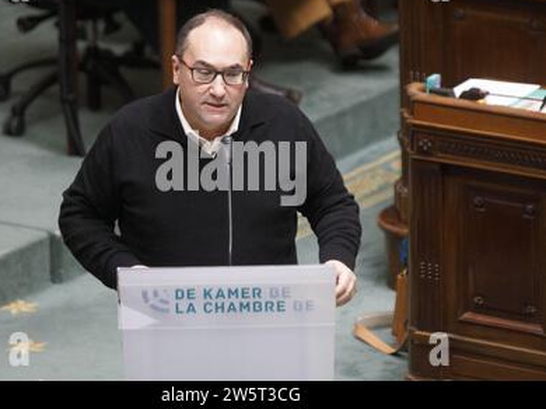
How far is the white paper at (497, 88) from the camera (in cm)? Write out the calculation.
Opposite edges: (454, 87), (539, 88)
True size parallel to the image plane: about 26.4 cm
Apparent size = sqrt((539 - 454)^2 + (88 - 87)^2) = 85 px
Focal length: about 3800 px
Depth = focal length * true size / apparent size = 3800 * 26.4 / 85 = 1180.2 cm
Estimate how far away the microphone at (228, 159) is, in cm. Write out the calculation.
Opposite edges: (228, 135), (228, 263)
True size parallel to the image plane: about 29.2 cm
Apparent size = 263 - 135 = 128 px
Depth = focal length * true size / apparent size = 3800 * 29.2 / 128 = 866.9 cm
